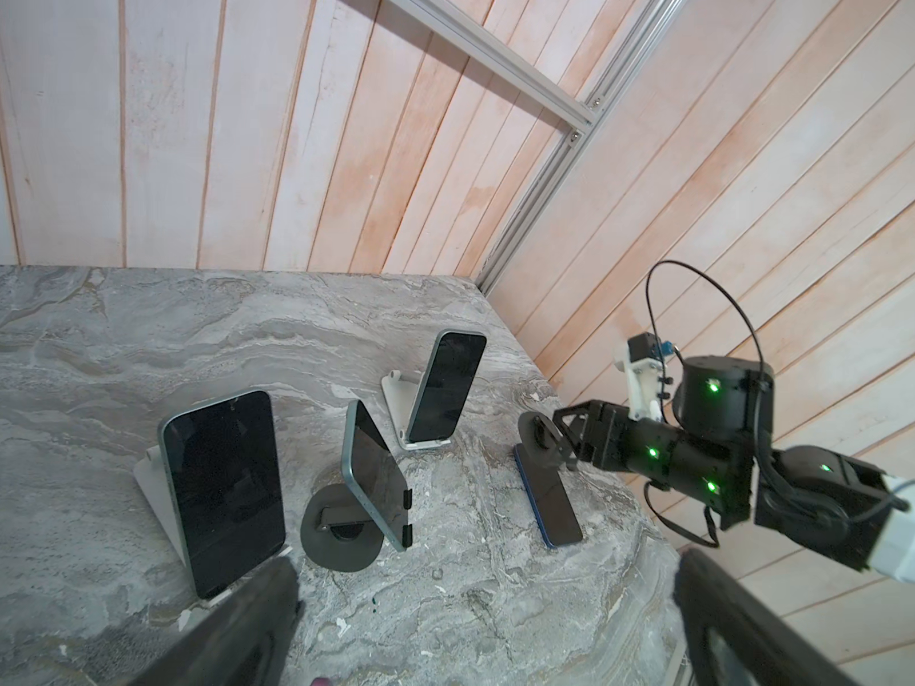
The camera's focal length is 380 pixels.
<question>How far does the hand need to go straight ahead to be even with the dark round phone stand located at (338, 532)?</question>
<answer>0.208 m</answer>
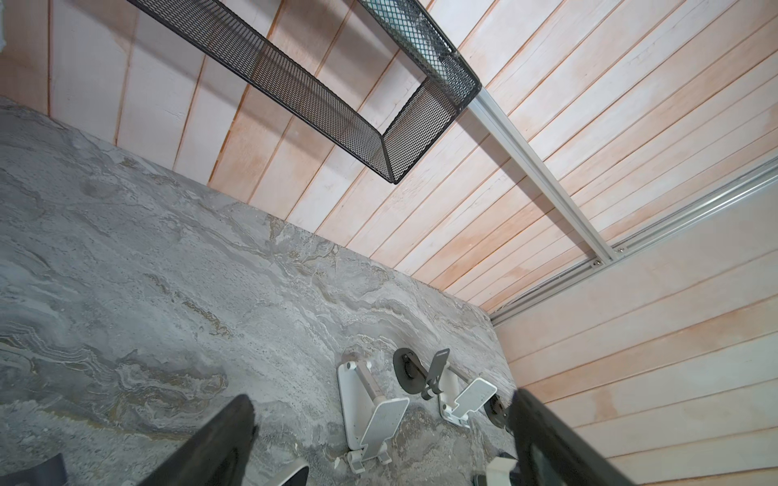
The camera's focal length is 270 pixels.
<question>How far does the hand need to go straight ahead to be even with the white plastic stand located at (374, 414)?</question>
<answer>0.168 m</answer>
